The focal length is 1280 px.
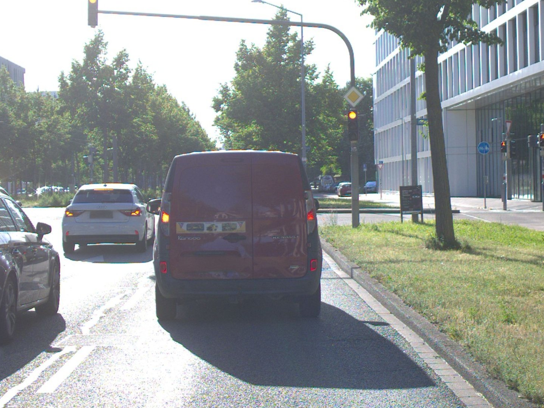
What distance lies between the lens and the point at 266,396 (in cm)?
878

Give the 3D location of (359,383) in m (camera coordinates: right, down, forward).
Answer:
(0.65, 1.32, 9.46)

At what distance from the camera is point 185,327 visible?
43.2ft

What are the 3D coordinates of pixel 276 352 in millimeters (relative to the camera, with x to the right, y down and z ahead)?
(40, 1283, 11095)

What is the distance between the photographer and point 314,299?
510 inches

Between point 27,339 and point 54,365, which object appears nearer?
point 54,365

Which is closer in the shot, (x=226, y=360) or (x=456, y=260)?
(x=226, y=360)

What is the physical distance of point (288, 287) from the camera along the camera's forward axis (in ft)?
42.3

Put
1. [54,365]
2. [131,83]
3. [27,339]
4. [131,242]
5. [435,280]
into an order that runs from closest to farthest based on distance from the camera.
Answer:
1. [54,365]
2. [27,339]
3. [435,280]
4. [131,242]
5. [131,83]

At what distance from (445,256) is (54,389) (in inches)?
527

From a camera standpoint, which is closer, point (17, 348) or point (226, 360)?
point (226, 360)

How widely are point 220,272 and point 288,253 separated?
0.72 metres

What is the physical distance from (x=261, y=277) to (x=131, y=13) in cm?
2199

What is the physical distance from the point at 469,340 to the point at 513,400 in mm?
2704

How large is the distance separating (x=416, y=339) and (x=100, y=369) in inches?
124

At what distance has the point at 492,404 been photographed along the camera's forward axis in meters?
8.51

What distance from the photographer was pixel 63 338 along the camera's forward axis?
1240cm

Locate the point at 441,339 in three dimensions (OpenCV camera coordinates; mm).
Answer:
(1499, 1194, 11319)

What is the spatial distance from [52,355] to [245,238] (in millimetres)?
2554

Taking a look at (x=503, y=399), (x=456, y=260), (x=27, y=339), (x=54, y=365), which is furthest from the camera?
(x=456, y=260)

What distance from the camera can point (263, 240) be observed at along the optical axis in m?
12.9

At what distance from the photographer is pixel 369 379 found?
9636 mm

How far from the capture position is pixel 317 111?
7684 centimetres
